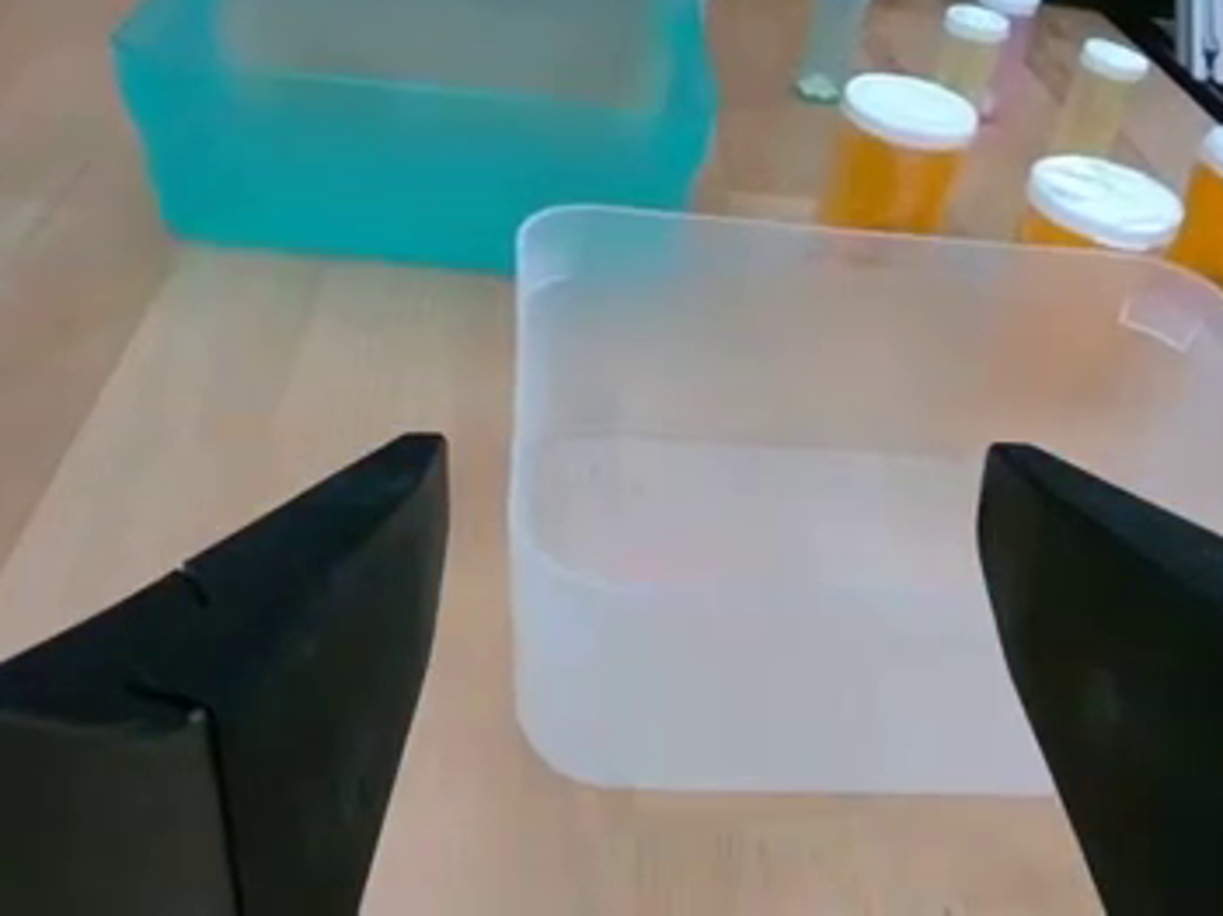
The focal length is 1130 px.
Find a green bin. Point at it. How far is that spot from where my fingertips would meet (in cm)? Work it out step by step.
Where the fingertips would meet: pixel (721, 497), depth ≈ 11.0 cm
Green bin: pixel (416, 95), depth ≈ 34.4 cm
Forward = object depth − fingertip depth = 34.4 − 11.0 = 23.4 cm
Right of the fingertips ≈ -7.1 cm
Down from the fingertips ≈ -8.1 cm
Distance = √(forward² + right² + down²) = √(23.4² + (-7.1)² + (-8.1)²) = 25.8 cm
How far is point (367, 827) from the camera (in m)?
0.086
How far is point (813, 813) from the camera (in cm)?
23.7
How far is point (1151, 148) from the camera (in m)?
0.566
